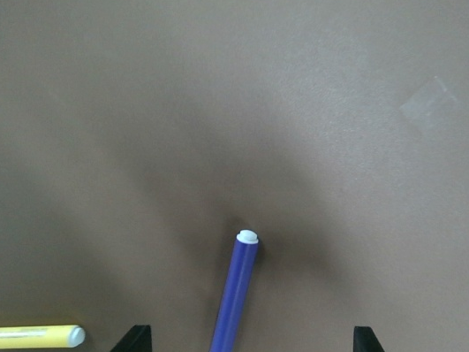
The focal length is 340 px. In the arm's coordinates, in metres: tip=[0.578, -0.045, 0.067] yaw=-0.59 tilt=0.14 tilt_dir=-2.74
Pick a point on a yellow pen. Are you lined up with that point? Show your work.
Yellow pen: pixel (66, 335)
Where the gripper would land: (268, 271)
Error right in the picture: about -0.149 m
Error up in the picture: about -0.048 m
Picture right, in the arm's axes = (cos(yaw), sin(yaw)) = (cos(-0.59), sin(-0.59)) = (0.831, -0.556)
Picture up, in the arm's axes = (-sin(yaw), cos(yaw)) = (0.556, 0.831)
Move = error right * picture right + error up * picture up = -0.149 * (0.831, -0.556) + (-0.048) * (0.556, 0.831) = (-0.151, 0.043) m
New position = tip + move = (0.578, -0.045) + (-0.151, 0.043) = (0.427, -0.002) m
Distance to move = sqrt((-0.151)^2 + 0.043^2) = 0.157 m
Lined up (within 0.02 m)? 0.157 >= 0.02, so no
